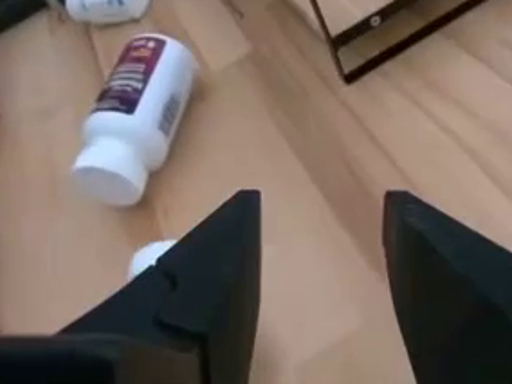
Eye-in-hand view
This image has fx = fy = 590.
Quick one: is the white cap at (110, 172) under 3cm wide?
Nope.
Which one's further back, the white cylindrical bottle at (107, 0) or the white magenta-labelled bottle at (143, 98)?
The white cylindrical bottle.
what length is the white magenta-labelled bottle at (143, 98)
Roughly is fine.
14cm.
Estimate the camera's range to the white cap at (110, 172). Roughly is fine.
40cm.
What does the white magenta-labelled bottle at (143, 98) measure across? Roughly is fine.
6cm.
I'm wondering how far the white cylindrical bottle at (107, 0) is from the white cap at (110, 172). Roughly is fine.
27cm.
